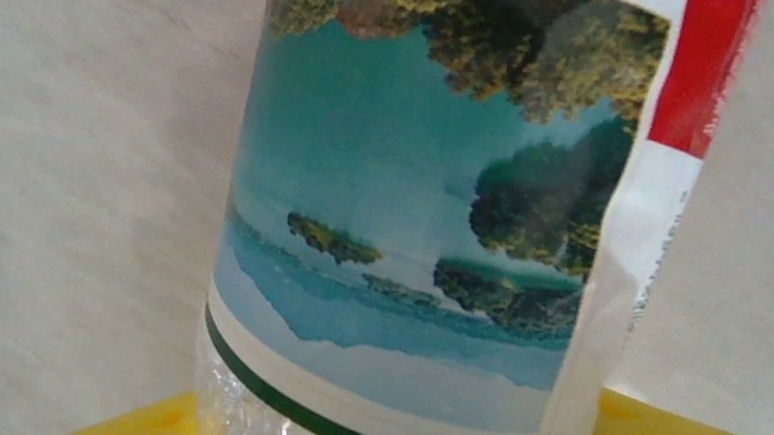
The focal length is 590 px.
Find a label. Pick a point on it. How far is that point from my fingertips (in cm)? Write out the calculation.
Where the fingertips would meet: pixel (381, 419), depth: about 9.3 cm
Label: pixel (420, 299), depth: about 5.8 cm
Ahead = object depth - fingertip depth = 5.8 - 9.3 = -3.5 cm
Right of the fingertips: about 0.3 cm
Down from the fingertips: about -2.5 cm
Distance = sqrt(ahead^2 + right^2 + down^2) = sqrt((-3.5)^2 + 0.3^2 + (-2.5)^2) = 4.3 cm
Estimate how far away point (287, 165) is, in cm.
6.2
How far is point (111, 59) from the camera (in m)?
0.111
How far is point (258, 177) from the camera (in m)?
0.065
